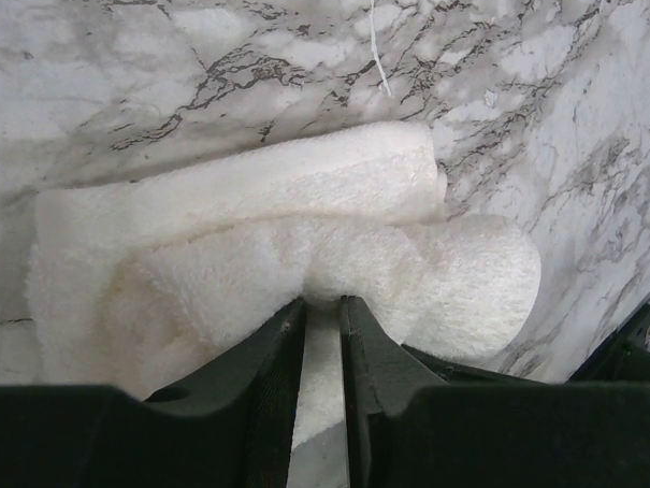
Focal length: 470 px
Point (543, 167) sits 28.3cm from the camera.
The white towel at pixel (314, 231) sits 14.4cm from the camera.
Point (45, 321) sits 12.6cm from the camera.
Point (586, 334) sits 41.6cm from the camera.
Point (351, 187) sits 16.3cm from the camera.
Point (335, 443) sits 22.5cm from the camera.
